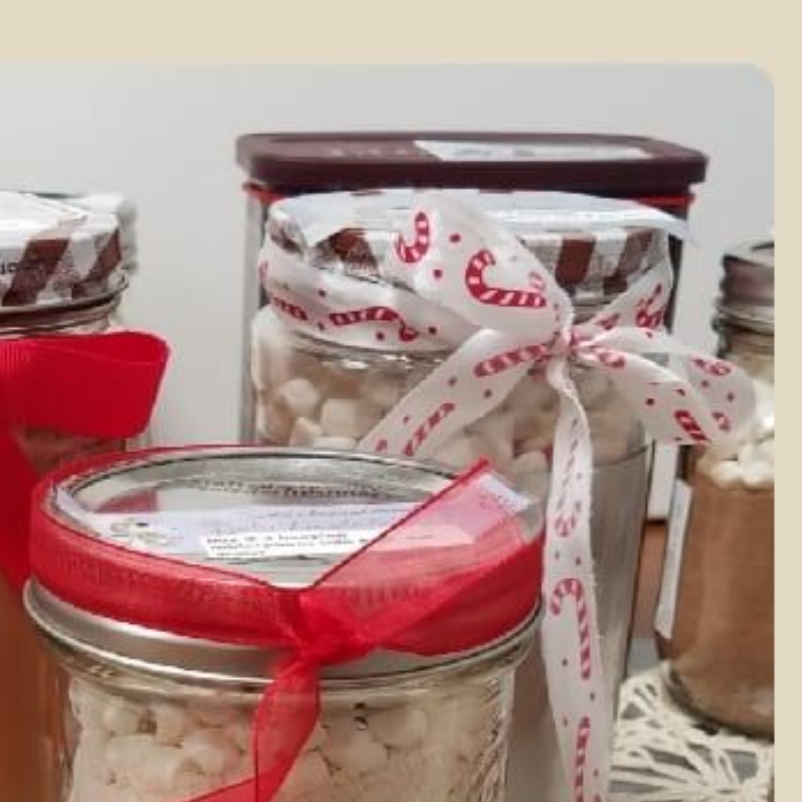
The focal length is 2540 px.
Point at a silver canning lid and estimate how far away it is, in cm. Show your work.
Location: (252, 540)
Opposite edges: (31, 581), (538, 531)
Size in the image = √((538 − 31)² + (581 − 531)²) = 509 px
True size ≈ 9.1 cm
Depth = focal length × true size ÷ size in the image = 2540 × 9.1 ÷ 509 = 45.4 cm
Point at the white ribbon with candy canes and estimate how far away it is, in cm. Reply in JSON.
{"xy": [478, 376], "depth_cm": 48.5}
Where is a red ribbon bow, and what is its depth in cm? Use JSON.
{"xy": [309, 632], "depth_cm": 41.1}
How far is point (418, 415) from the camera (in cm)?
48.9
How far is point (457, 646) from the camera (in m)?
0.421
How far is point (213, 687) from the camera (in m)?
0.417
